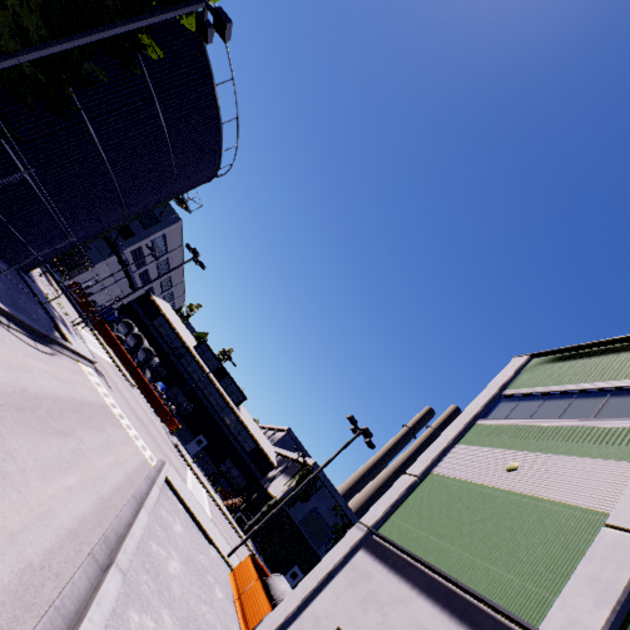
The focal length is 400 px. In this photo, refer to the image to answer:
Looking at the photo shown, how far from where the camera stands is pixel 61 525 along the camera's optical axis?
7133 mm

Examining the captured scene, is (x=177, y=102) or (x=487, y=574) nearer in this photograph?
(x=487, y=574)

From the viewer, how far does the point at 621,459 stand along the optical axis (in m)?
9.44

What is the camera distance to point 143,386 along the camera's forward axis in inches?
1750

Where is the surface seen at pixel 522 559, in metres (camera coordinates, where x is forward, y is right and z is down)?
(8.84, 4.53, 5.32)

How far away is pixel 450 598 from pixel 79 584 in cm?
767

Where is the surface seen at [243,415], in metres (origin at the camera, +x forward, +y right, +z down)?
(59.56, -10.61, 14.76)

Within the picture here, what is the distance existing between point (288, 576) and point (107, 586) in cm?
4478

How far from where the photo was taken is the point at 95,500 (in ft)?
31.3

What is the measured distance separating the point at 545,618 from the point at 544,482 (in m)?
3.86

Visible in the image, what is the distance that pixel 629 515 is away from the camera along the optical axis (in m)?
7.83

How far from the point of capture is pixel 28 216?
691 inches

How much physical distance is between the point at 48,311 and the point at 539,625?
74.8ft

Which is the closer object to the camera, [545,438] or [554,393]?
[545,438]

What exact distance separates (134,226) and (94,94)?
33957mm

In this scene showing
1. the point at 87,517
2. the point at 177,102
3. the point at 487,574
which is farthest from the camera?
the point at 177,102

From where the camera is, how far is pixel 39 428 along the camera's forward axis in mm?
9217

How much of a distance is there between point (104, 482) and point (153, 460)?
37.9ft

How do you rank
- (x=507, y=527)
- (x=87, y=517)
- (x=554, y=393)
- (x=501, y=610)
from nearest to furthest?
1. (x=501, y=610)
2. (x=87, y=517)
3. (x=507, y=527)
4. (x=554, y=393)

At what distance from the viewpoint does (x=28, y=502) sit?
6.57m

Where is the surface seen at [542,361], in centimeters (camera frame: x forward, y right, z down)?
(1650, 935, 189)

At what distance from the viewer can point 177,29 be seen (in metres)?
17.0
